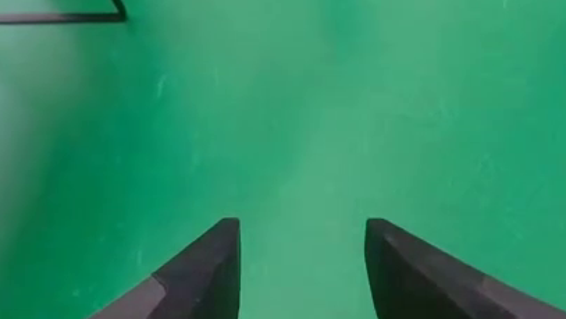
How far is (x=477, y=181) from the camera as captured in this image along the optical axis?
31.2 centimetres

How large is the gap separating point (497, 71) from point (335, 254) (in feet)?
0.626

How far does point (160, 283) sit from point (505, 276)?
26.5cm

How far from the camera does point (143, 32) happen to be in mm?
422

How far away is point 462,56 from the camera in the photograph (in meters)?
0.364

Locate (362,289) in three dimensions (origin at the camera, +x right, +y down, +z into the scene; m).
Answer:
(0.050, 0.082, 0.286)

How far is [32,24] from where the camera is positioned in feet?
1.475

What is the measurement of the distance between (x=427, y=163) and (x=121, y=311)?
289 mm

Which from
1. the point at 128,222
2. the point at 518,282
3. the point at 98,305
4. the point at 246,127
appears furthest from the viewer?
the point at 246,127

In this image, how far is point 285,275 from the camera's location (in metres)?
0.296

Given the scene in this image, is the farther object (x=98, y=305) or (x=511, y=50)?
(x=511, y=50)

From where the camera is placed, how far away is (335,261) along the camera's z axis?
0.297m

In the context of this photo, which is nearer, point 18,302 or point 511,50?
point 18,302

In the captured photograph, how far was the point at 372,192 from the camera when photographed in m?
0.317

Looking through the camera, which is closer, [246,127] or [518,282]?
[518,282]

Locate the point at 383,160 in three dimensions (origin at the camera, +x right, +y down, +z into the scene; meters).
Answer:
(0.071, 0.001, 0.328)

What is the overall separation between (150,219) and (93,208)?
0.049 metres

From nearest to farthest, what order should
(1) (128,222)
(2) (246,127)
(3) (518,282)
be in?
(3) (518,282) → (1) (128,222) → (2) (246,127)

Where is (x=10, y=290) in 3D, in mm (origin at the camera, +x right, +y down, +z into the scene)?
(-197, 94, 313)

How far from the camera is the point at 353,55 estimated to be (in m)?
0.378

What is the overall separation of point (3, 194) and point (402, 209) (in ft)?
1.021

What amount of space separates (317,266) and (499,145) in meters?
0.154

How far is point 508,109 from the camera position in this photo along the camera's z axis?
1.101 ft
